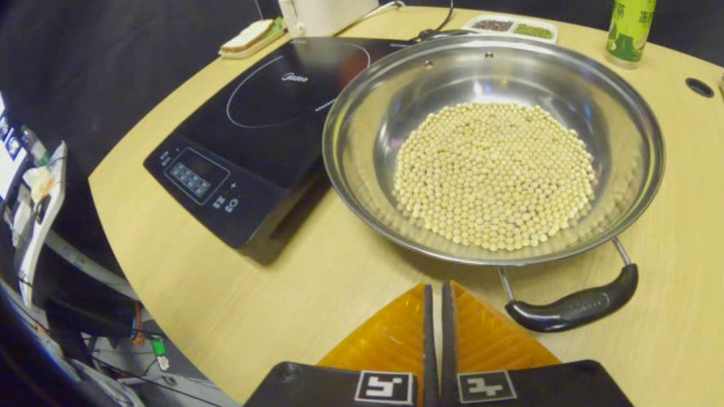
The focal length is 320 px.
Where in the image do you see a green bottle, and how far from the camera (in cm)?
(632, 14), 22.3 cm

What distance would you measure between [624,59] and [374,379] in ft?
1.744

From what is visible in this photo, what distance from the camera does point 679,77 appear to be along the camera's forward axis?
261 mm

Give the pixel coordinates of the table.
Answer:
(713, 266)

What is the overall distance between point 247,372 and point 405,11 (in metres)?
0.778

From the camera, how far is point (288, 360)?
0.221 metres

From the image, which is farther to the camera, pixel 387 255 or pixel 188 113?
pixel 188 113

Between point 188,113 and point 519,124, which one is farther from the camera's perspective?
point 188,113

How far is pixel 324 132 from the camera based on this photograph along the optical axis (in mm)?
238

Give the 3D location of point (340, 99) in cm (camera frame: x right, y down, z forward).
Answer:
(-2.2, -10.2, 26.1)

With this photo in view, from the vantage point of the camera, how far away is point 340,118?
10.17 inches

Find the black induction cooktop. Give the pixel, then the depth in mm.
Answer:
[264, 125], 319 mm

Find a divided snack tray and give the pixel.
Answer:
[513,27]

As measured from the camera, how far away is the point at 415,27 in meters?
0.512

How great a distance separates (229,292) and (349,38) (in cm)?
41.4

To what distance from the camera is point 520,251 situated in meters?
0.208

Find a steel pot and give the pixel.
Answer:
(493, 148)

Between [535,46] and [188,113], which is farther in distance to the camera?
[188,113]

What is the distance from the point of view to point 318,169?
277mm

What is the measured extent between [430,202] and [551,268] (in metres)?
0.118

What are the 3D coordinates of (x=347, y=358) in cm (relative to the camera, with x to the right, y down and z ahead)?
(-0.8, 6.0, 9.5)

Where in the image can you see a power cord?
[452, 3]

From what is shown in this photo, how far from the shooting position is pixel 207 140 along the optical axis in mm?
329
